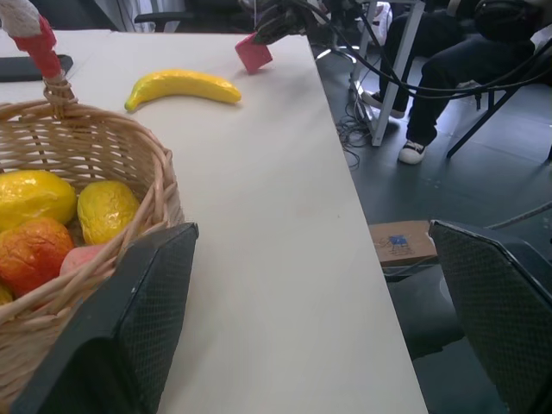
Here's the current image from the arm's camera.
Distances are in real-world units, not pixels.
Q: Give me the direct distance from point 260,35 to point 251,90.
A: Somewhere around 8.1 cm.
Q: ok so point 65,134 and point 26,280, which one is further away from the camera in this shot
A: point 65,134
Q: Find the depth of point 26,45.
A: Roughly 21.2 cm.
